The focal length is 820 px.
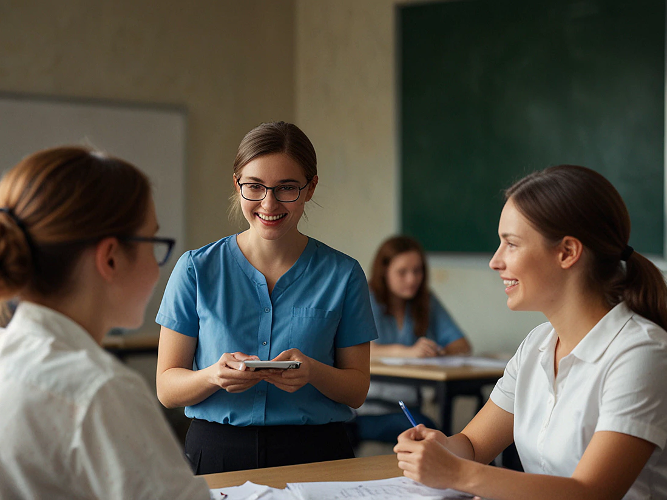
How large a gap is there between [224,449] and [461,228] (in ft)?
12.6

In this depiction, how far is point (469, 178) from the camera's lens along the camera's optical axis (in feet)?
18.3

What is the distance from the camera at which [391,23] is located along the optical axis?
19.4 ft

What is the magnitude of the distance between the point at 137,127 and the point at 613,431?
15.2 feet

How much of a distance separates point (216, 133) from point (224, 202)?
0.52m

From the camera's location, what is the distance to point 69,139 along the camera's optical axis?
5.24 m

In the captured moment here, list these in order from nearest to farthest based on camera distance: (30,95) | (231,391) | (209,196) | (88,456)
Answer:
(88,456)
(231,391)
(30,95)
(209,196)

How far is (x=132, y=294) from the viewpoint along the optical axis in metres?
1.29

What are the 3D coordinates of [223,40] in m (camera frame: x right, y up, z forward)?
(-0.82, 1.56, 6.08)

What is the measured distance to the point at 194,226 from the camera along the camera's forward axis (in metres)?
5.93

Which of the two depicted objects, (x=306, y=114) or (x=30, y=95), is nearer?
(x=30, y=95)

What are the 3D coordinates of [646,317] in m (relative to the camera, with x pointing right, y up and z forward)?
(0.62, -0.13, 1.68)

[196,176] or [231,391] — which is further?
[196,176]

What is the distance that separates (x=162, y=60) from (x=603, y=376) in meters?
4.75

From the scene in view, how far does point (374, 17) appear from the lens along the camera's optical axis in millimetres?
6003

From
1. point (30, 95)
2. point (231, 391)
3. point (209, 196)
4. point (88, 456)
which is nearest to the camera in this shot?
point (88, 456)

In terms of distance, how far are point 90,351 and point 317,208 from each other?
504 cm

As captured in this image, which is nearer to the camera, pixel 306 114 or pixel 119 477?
pixel 119 477

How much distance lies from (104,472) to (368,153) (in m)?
5.11

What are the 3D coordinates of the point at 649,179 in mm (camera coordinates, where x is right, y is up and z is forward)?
(1826, 409, 4864)

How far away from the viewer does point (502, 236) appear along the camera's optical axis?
1.75 m

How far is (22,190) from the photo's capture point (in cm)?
118

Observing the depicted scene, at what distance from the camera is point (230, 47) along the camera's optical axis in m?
6.12
